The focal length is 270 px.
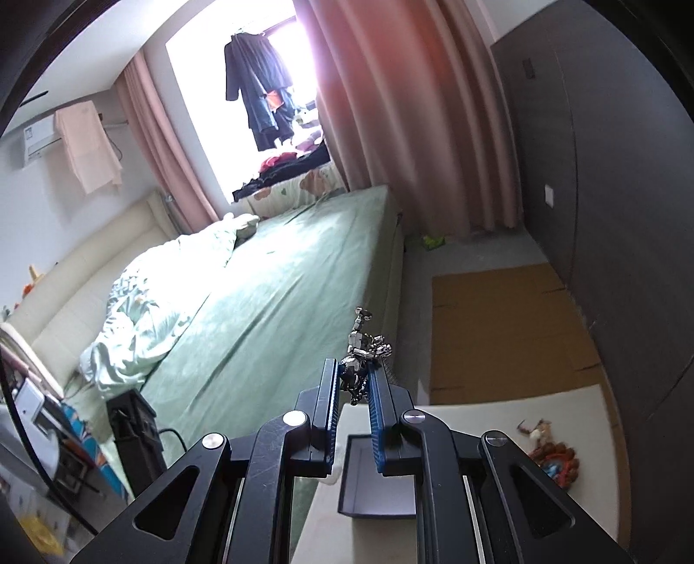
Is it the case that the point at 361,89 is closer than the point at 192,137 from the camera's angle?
Yes

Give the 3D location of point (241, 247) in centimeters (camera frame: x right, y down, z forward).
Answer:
(-63.0, -30.4, 145.3)

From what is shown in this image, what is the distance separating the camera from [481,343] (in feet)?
3.06

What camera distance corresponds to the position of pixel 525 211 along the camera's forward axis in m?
1.31

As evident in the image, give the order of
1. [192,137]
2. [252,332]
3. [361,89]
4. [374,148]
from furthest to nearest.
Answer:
[192,137], [374,148], [361,89], [252,332]

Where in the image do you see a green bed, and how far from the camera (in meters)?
(269, 303), 0.800 meters

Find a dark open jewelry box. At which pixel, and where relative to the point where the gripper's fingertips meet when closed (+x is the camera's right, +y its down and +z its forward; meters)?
(369,482), offset (0.026, 0.219, 0.180)

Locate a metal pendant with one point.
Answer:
(363, 347)

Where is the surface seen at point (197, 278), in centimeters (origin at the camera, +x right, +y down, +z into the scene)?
(-72.5, -9.7, 112.1)

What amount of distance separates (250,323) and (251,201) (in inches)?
53.75

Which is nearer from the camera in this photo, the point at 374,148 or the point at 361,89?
the point at 361,89

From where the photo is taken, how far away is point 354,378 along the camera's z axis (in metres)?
0.11

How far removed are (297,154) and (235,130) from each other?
1.919ft

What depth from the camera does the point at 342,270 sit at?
0.82 metres

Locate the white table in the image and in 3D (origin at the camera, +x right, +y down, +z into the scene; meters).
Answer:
(498, 408), at (0.223, 0.164, 0.333)

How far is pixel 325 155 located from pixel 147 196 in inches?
64.94

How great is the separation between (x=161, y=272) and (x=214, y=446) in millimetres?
1276

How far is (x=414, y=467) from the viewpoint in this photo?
2.62 inches

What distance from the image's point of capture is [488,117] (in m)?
1.02

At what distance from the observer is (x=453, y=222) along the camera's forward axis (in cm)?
146.0

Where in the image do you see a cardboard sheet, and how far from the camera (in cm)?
(507, 329), 92.7 cm

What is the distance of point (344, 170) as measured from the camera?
4.800 ft
